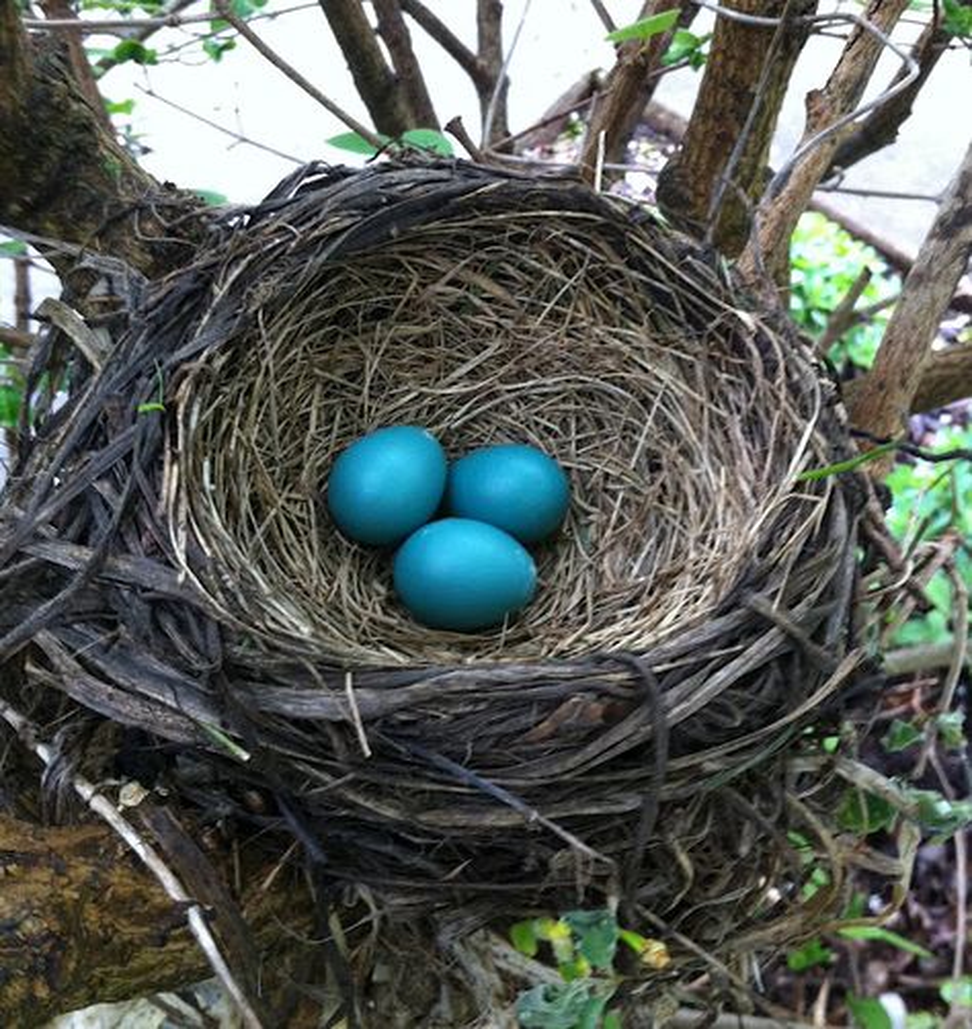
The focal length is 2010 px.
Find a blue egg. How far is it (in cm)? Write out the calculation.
Location: (464, 574)
Edges: (394, 570), (536, 581)
Size in the image = √((536 − 394)² + (581 − 570)²) = 142 px
Real size ≈ 3.0 cm
Depth = focal length × real size / size in the image = 2010 × 3.0 / 142 = 42.5 cm
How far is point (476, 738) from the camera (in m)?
0.339
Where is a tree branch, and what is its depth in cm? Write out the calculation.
Location: (897, 107)
Edges: (829, 175), (944, 31)
Size in the image = √((944 − 829)² + (175 − 31)²) = 184 px
Real size ≈ 4.4 cm
Depth = focal length × real size / size in the image = 2010 × 4.4 / 184 = 48.1 cm
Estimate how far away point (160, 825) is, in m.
0.330
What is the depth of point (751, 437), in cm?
40.8
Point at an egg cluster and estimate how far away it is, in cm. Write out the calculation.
Location: (450, 521)
Edges: (333, 468), (536, 568)
Size in the image = √((536 − 333)² + (568 − 468)²) = 226 px
Real size ≈ 4.9 cm
Depth = focal length × real size / size in the image = 2010 × 4.9 / 226 = 43.6 cm
